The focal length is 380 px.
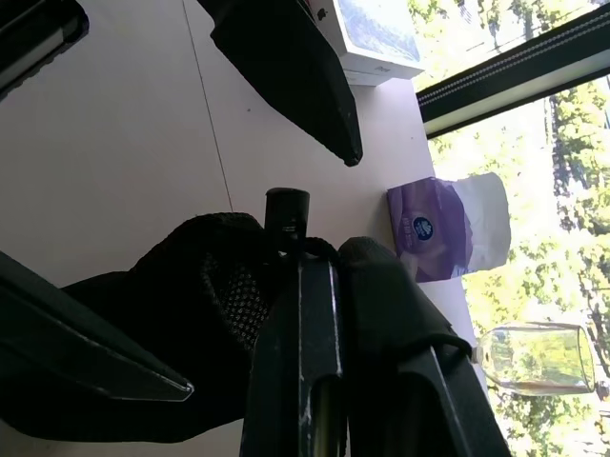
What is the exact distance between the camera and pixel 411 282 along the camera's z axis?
0.064 meters

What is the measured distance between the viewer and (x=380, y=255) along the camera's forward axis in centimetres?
7.3

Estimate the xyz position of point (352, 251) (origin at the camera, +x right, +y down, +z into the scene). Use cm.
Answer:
(1.1, 0.5, 7.8)

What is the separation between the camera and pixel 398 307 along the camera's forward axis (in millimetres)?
59

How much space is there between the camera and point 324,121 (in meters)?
0.102

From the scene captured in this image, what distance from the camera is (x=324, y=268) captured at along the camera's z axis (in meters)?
0.069

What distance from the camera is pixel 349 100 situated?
10.6 centimetres

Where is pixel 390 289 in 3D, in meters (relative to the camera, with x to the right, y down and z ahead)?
(0.015, 0.010, 0.062)

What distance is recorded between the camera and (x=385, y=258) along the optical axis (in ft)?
0.234

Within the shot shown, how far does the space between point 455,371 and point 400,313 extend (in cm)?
1.1

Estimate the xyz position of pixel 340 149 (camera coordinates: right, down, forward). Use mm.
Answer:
(11, -22, 103)

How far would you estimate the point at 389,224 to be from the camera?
0.386m

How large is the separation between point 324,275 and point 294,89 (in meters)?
0.055

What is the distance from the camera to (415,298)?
0.060 meters
